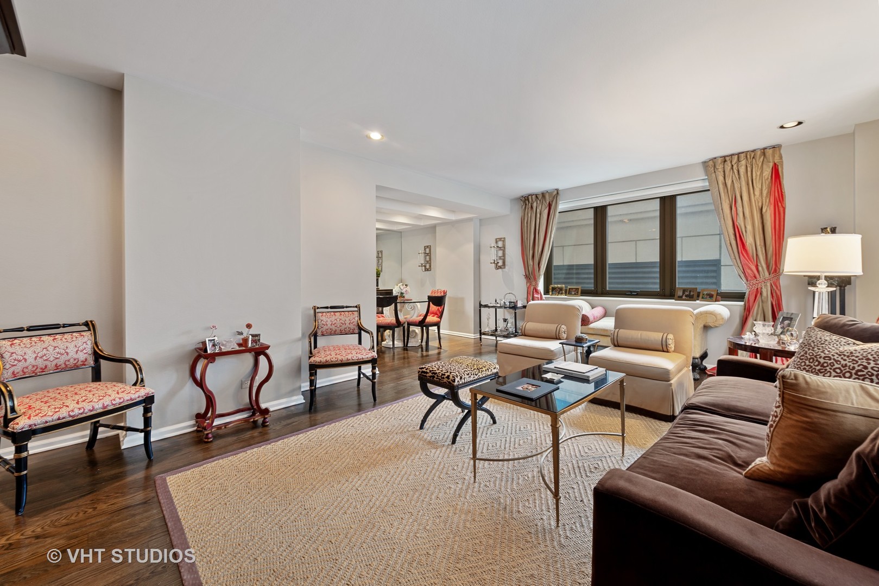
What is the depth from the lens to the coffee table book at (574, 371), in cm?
220.8
